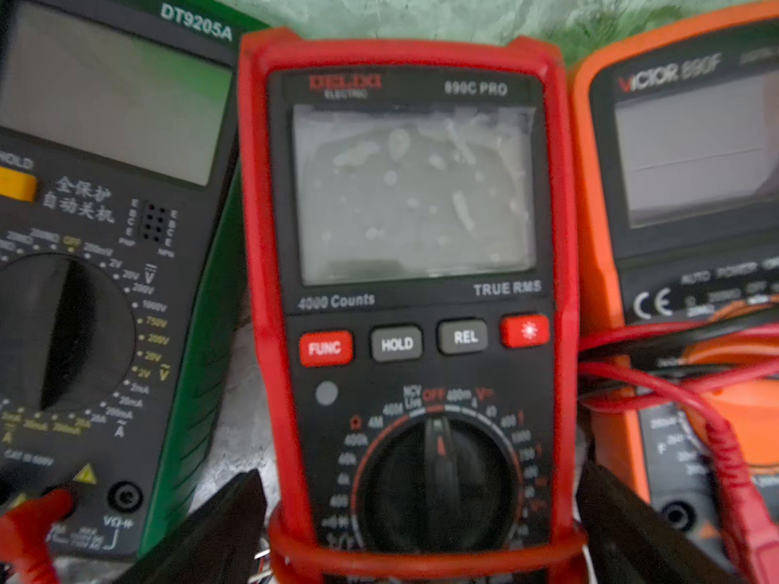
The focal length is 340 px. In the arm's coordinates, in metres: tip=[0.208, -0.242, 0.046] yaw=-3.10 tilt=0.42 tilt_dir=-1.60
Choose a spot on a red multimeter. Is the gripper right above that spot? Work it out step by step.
Red multimeter: pixel (407, 148)
Where the gripper would land: (420, 481)
Error right in the picture ≈ -0.004 m
Error up in the picture ≈ 0.081 m
Picture right, in the arm's axes = (cos(yaw), sin(yaw)) = (cos(-3.10), sin(-3.10)) = (-0.999, -0.042)
Picture up, in the arm's axes = (-sin(yaw), cos(yaw)) = (0.042, -0.999)
Move = error right × picture right + error up × picture up = -0.004 × (-0.999, -0.042) + 0.081 × (0.042, -0.999) = (0.007, -0.081) m
Target = tip + move = (0.208, -0.242) + (0.007, -0.081) = (0.215, -0.323) m
Distance to move = √(0.007² + (-0.081)²) = 0.081 m
Lined up (within 0.02 m)? 0.081 ≥ 0.02, so no
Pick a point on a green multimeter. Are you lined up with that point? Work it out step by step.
Green multimeter: pixel (97, 268)
Where the gripper would land: (420, 481)
Error right in the picture ≈ -0.093 m
Error up in the picture ≈ 0.057 m
Picture right, in the arm's axes = (cos(yaw), sin(yaw)) = (cos(-3.10), sin(-3.10)) = (-0.999, -0.042)
Picture up, in the arm's axes = (-sin(yaw), cos(yaw)) = (0.042, -0.999)
Move = error right × picture right + error up × picture up = -0.093 × (-0.999, -0.042) + 0.057 × (0.042, -0.999) = (0.095, -0.053) m
Target = tip + move = (0.208, -0.242) + (0.095, -0.053) = (0.303, -0.295) m
Distance to move = √(0.095² + (-0.053)²) = 0.109 m
Lined up (within 0.02 m)? 0.109 ≥ 0.02, so no
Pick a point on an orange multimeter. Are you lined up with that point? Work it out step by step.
Orange multimeter: pixel (736, 121)
Where the gripper would land: (420, 481)
Error right in the picture ≈ 0.083 m
Error up in the picture ≈ 0.093 m
Picture right, in the arm's axes = (cos(yaw), sin(yaw)) = (cos(-3.10), sin(-3.10)) = (-0.999, -0.042)
Picture up, in the arm's axes = (-sin(yaw), cos(yaw)) = (0.042, -0.999)
Move = error right × picture right + error up × picture up = 0.083 × (-0.999, -0.042) + 0.093 × (0.042, -0.999) = (-0.079, -0.096) m
Target = tip + move = (0.208, -0.242) + (-0.079, -0.096) = (0.129, -0.338) m
Distance to move = √((-0.079)² + (-0.096)²) = 0.124 m
Lined up (within 0.02 m)? 0.124 ≥ 0.02, so no
